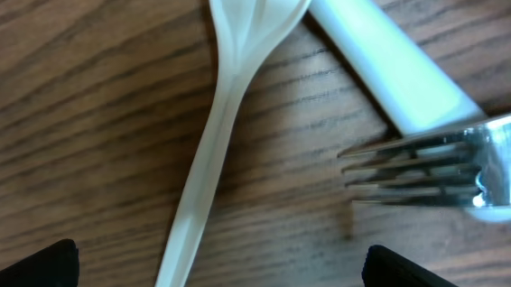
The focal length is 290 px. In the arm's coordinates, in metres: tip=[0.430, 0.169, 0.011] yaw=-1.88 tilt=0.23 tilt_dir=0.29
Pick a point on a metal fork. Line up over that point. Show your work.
Metal fork: pixel (459, 159)
Spot straight below the gripper: (226, 230)
Offset right in the image ≈ 0.068 m
Offset up in the image ≈ 0.034 m
Image right, in the arm's axes = (cos(yaw), sin(yaw)) = (cos(-1.88), sin(-1.88)) = (-0.304, -0.953)
Image up, in the arm's axes = (-sin(yaw), cos(yaw)) = (0.953, -0.304)
Move = offset right × image right + offset up × image up = 0.068 × (-0.304, -0.953) + 0.034 × (0.953, -0.304) = (0.012, -0.075) m
Target = tip + move = (0.430, 0.169) + (0.012, -0.075) = (0.442, 0.094) m
Length of the move = √(0.012² + (-0.075)²) = 0.076 m
Lined up before the move (within 0.02 m)? 0.076 ≥ 0.02, so no
